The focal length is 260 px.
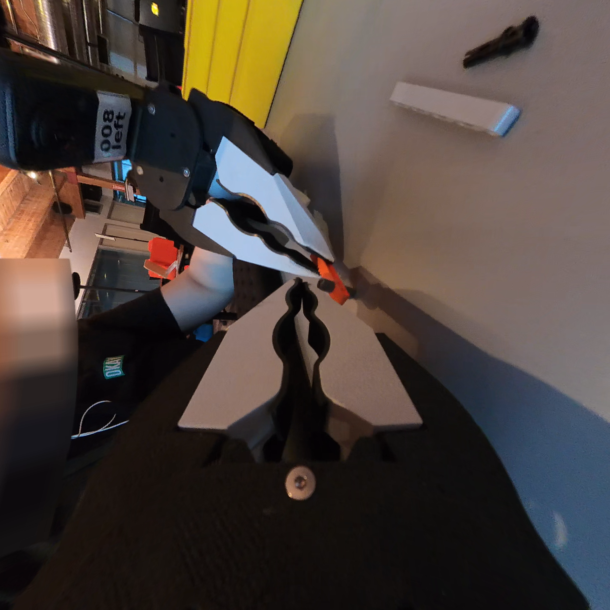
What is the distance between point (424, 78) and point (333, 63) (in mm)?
115

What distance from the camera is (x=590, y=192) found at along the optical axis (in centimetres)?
7.2

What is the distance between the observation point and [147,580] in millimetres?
39

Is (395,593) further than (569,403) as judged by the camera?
No

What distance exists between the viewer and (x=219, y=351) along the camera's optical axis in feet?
0.286

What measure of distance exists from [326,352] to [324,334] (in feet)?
0.036

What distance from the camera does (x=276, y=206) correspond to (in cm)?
15.9

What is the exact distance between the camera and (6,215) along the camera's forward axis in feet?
14.774

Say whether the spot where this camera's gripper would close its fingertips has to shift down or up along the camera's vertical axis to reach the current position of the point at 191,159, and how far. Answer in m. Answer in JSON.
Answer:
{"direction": "up", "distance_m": 0.081}

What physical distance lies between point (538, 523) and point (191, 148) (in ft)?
0.772

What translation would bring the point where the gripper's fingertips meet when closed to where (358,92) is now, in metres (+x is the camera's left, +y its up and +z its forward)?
(-0.037, 0.128, 0.016)

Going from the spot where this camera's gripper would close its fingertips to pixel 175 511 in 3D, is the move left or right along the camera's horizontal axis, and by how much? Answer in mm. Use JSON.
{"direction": "left", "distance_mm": 22}

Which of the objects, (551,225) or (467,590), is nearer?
(467,590)

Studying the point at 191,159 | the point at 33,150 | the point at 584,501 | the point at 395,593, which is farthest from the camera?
the point at 191,159

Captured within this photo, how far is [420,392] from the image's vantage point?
0.239ft

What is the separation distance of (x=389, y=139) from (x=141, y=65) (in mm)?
7324

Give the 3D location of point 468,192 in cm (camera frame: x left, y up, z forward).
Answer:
(-6.5, 4.5, 10.2)

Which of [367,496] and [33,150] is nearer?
[367,496]

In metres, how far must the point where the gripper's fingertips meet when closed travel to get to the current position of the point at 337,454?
0.111

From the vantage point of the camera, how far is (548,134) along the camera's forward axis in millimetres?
82

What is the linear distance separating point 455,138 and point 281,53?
29.2 cm

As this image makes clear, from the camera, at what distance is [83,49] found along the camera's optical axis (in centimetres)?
450.3

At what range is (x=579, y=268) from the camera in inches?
2.89

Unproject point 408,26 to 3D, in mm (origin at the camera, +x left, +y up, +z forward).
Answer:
(-55, 147, 135)

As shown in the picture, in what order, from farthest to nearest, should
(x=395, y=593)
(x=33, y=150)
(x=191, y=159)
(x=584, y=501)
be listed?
(x=191, y=159) → (x=33, y=150) → (x=584, y=501) → (x=395, y=593)

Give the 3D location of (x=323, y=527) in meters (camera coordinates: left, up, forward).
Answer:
(-0.003, -0.039, 0.044)

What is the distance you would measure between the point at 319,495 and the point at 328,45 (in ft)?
0.971
